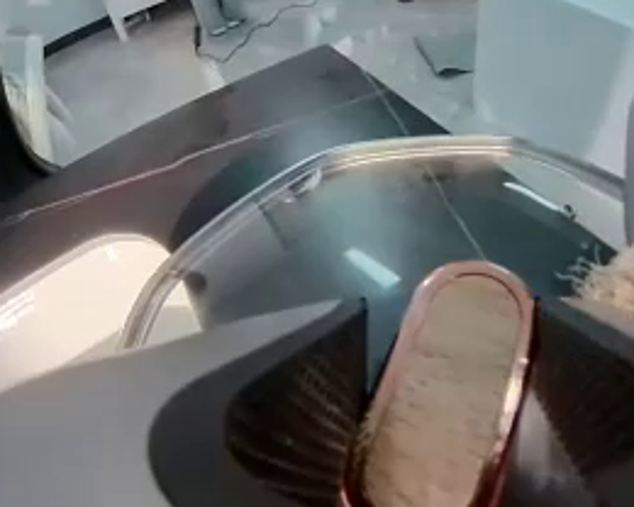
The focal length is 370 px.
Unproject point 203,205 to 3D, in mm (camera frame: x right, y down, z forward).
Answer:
(-71, -27, 241)

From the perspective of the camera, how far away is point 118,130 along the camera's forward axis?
1.740m

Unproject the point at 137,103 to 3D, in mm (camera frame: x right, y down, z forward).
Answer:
(-963, -694, 1831)

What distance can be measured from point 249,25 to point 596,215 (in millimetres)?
2380

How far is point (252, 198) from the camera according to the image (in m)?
0.224

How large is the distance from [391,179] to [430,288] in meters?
0.124

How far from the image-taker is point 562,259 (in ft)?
0.530

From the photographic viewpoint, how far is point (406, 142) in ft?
0.716

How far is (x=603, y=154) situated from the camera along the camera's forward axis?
0.813 meters

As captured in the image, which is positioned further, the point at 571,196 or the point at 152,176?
the point at 152,176

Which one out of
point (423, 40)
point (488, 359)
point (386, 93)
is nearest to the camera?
point (488, 359)

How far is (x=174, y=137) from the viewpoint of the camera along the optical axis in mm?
286

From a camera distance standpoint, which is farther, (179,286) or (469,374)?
(179,286)

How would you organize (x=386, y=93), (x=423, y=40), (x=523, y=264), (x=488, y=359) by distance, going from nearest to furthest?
(x=488, y=359), (x=523, y=264), (x=386, y=93), (x=423, y=40)

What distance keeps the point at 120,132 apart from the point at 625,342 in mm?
2018

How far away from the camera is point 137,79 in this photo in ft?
6.492

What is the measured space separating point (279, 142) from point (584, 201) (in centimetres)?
20.2

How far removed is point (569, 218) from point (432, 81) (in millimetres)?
1490

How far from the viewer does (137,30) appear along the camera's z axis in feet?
7.700

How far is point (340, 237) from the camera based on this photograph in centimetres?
20.6

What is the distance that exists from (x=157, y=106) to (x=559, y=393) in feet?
6.688

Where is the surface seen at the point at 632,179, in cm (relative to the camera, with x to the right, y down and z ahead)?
(11.7, -2.0, 10.4)

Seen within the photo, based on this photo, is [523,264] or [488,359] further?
[523,264]
